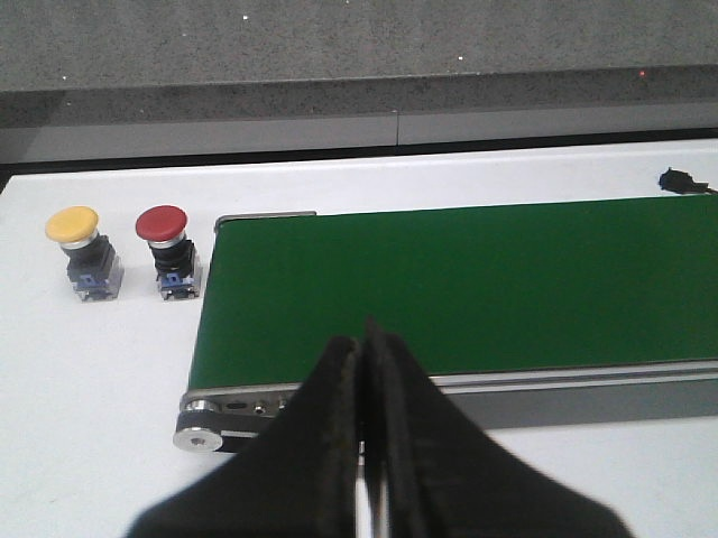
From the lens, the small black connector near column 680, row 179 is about 55.0 centimetres away.
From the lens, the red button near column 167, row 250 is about 42.8 centimetres away.
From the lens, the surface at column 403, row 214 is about 43.3 centimetres away.
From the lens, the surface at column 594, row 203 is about 43.7 centimetres away.
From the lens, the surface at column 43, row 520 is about 33.9 centimetres away.
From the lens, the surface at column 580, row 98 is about 56.8 centimetres away.
